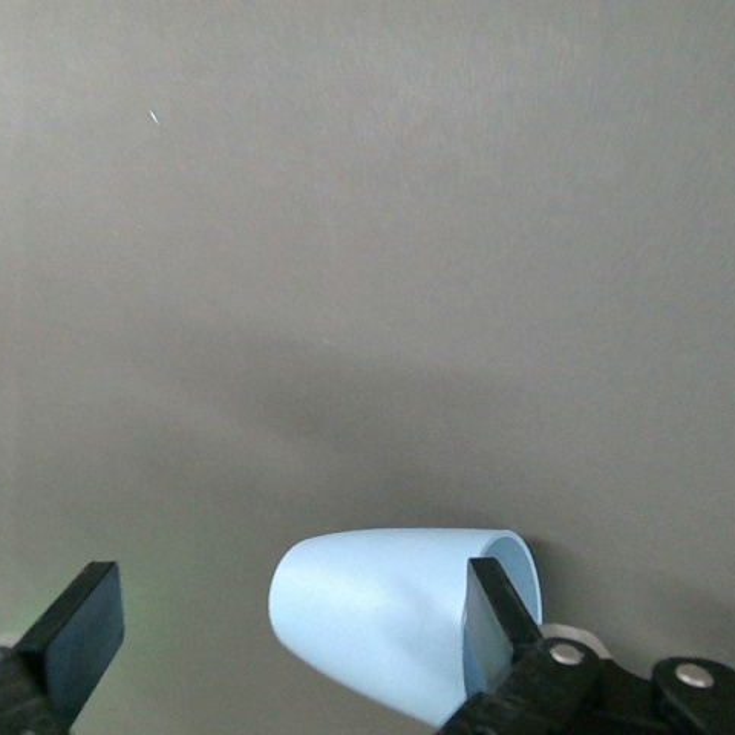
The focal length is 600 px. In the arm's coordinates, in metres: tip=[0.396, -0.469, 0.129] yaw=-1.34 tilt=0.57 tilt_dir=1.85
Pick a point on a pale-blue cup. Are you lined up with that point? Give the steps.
Pale-blue cup: pixel (368, 613)
Spot straight below the gripper: (464, 479)
Gap right in the picture ≈ -0.010 m
Gap up in the picture ≈ -0.033 m
Picture right, in the arm's axes = (cos(yaw), sin(yaw)) = (cos(-1.34), sin(-1.34)) = (0.229, -0.973)
Picture up, in the arm's axes = (-sin(yaw), cos(yaw)) = (0.973, 0.229)
Move = gap right × picture right + gap up × picture up = -0.010 × (0.229, -0.973) + (-0.033) × (0.973, 0.229) = (-0.034, 0.002) m
Goal = tip + move = (0.396, -0.469) + (-0.034, 0.002) = (0.362, -0.467) m
Distance to move = √((-0.034)² + 0.002²) = 0.034 m
Lined up (within 0.02 m)? 0.034 ≥ 0.02, so no
